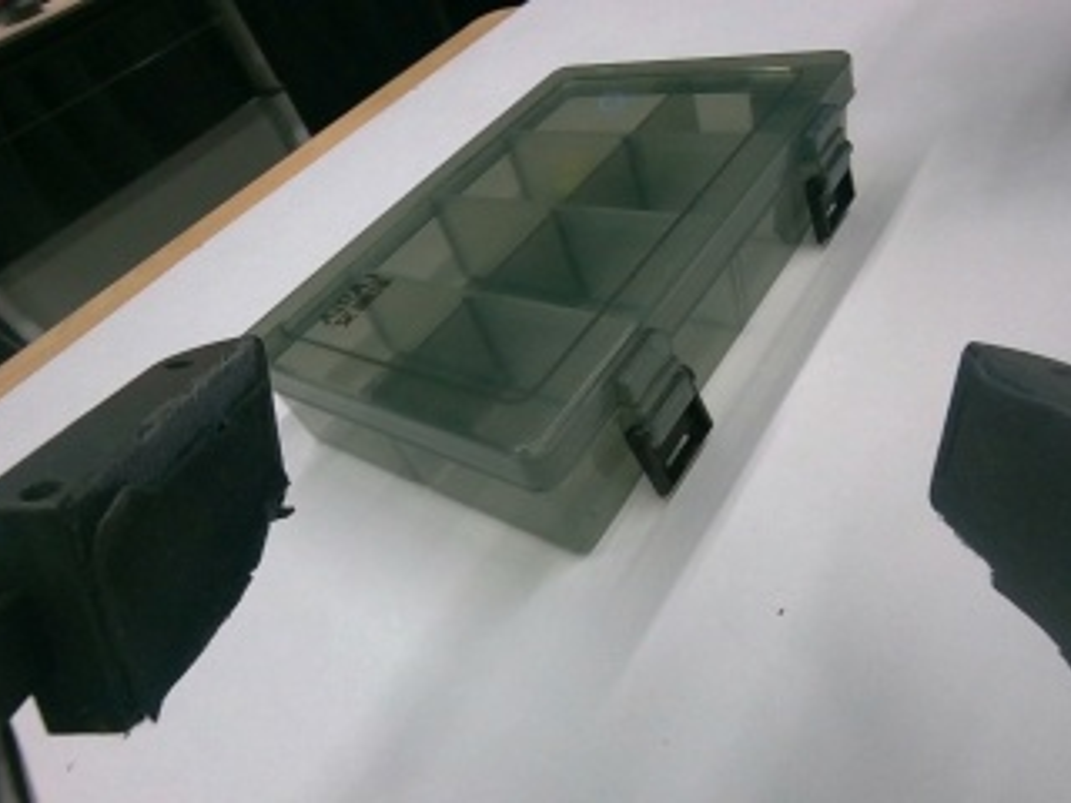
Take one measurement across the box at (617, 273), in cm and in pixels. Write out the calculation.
Physical size ≈ 20.4 cm
Edge pixels: (386, 467), (851, 79)
Apparent size = √((851 - 386)² + (467 - 79)²) = 606 px
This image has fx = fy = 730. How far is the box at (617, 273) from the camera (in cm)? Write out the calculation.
Distance = focal length × physical size / apparent size = 730 × 20.4 / 606 = 24.6 cm
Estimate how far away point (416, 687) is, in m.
0.183
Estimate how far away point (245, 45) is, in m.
1.700
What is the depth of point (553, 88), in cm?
31.9
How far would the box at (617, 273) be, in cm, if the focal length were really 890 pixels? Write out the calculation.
Distance = focal length × physical size / apparent size = 890 × 20.4 / 606 = 30.0 cm
